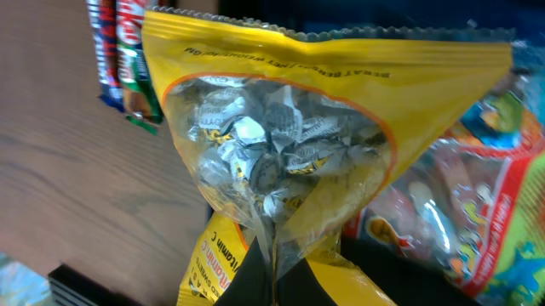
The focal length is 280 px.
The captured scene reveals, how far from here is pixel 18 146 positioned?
1.144 feet

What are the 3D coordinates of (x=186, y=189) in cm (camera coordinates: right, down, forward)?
(-7.8, 3.5, 26.0)

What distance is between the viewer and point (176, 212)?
0.907 feet

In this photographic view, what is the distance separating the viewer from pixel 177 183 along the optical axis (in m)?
0.262

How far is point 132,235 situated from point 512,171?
34.5 cm

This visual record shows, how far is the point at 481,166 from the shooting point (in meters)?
0.140

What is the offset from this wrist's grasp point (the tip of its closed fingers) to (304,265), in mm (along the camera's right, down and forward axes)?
(9, -7, -27)

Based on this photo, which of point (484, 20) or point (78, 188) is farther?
point (78, 188)

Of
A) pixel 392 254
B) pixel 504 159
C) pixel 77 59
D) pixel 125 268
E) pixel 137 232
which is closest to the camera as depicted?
pixel 504 159

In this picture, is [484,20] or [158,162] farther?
[158,162]

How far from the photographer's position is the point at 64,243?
1.282 ft

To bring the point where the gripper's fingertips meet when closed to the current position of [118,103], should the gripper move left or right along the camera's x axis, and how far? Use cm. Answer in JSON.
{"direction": "left", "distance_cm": 12.5}

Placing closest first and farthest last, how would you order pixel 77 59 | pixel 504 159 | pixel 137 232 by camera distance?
1. pixel 504 159
2. pixel 77 59
3. pixel 137 232

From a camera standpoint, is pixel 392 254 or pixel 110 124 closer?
pixel 392 254

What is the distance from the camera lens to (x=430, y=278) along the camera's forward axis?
167 millimetres

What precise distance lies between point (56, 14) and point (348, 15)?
259mm

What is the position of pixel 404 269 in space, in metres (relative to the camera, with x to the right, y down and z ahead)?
(0.085, 0.075, 0.173)

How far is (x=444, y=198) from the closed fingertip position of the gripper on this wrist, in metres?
0.112

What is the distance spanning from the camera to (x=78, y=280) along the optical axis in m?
0.401

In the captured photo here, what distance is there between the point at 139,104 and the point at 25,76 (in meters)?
0.187

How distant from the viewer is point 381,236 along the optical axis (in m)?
0.174

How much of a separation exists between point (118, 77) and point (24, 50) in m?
0.160

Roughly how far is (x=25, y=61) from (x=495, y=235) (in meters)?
0.424

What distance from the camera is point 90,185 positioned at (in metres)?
0.317

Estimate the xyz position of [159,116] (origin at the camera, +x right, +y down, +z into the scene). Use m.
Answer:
(-0.088, -0.028, 0.220)

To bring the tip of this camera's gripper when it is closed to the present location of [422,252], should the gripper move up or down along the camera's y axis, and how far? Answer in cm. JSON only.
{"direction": "down", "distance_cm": 2.6}

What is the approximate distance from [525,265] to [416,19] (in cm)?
14.1
